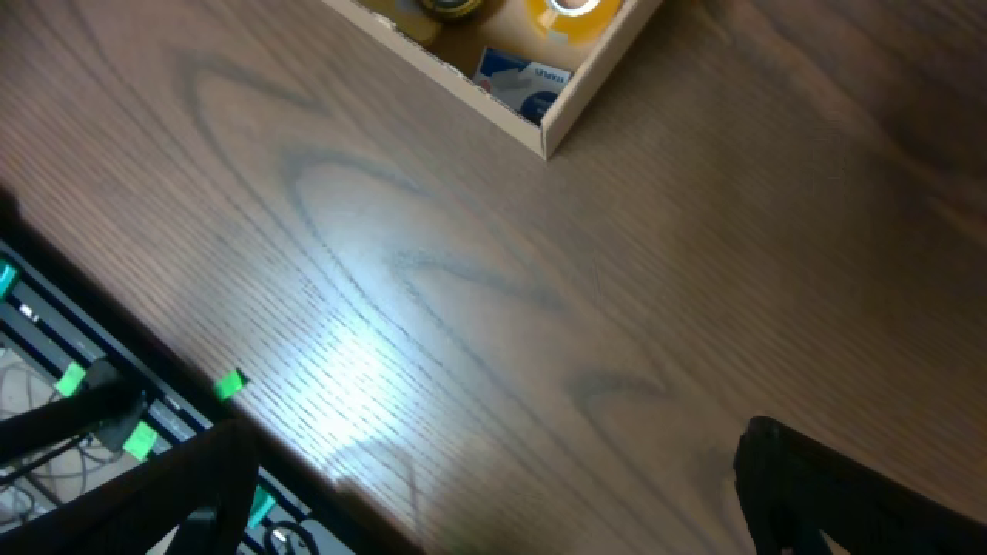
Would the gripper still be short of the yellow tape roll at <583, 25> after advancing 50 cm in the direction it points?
No.
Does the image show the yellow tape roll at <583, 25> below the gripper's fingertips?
No.
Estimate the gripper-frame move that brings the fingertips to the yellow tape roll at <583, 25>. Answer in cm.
You'd move 5.1 cm to the right, 8.3 cm up and 23.8 cm forward.
